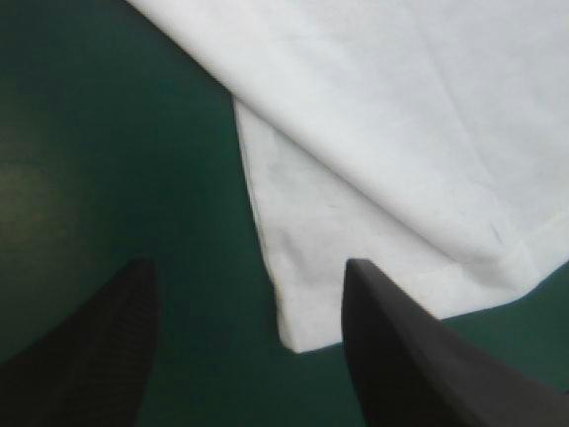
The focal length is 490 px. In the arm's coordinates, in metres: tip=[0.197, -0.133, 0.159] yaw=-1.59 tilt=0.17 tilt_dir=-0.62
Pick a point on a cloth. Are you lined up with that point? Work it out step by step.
Cloth: pixel (396, 80)
Where the gripper would land: (231, 198)
Gap right in the picture ~ 0.069 m
Gap up in the picture ~ 0.045 m
Picture right, in the arm's axes = (cos(yaw), sin(yaw)) = (cos(-1.59), sin(-1.59)) = (-0.019, -1.000)
Picture up, in the arm's axes = (-sin(yaw), cos(yaw)) = (1.000, -0.019)
Move = gap right * picture right + gap up * picture up = 0.069 * (-0.019, -1.000) + 0.045 * (1.000, -0.019) = (0.044, -0.070) m
New position = tip + move = (0.197, -0.133) + (0.044, -0.070) = (0.241, -0.203) m
Distance to move = sqrt(0.044**2 + (-0.070)**2) = 0.083 m
Lined up (within 0.02 m)? 0.083 >= 0.02, so no
